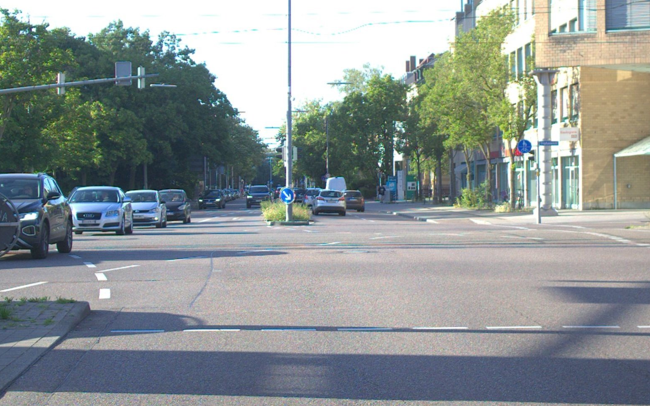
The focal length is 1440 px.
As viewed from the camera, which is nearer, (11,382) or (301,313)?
(11,382)

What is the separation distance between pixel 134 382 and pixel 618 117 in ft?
225

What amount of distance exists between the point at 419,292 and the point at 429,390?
24.1ft

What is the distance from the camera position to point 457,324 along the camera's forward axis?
1374cm

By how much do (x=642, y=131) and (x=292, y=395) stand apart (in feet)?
226

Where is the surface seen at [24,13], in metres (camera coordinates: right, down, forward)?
(-16.33, -10.27, 78.08)

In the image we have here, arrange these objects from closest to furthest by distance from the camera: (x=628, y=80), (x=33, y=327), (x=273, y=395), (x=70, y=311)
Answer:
(x=273, y=395), (x=33, y=327), (x=70, y=311), (x=628, y=80)

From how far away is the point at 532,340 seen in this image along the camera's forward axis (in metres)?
12.7

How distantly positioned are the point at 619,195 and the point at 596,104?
4.96 meters

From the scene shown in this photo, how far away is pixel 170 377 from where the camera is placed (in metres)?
10.5

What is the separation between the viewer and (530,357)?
11509 millimetres

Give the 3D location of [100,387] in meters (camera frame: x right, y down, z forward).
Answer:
(-1.58, 1.29, 10.11)

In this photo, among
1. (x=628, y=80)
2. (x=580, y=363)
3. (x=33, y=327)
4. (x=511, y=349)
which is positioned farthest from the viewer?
(x=628, y=80)

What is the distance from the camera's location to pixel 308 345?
40.5 ft

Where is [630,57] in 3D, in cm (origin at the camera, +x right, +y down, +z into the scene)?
(1388, -657, 6543)

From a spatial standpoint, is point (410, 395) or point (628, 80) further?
point (628, 80)

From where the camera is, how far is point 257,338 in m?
12.8

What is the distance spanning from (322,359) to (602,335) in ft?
9.77

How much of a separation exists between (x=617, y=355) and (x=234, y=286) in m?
7.74

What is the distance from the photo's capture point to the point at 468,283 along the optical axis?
18.4m

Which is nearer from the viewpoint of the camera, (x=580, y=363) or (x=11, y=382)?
(x=11, y=382)

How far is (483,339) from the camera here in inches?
504

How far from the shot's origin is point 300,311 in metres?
15.3
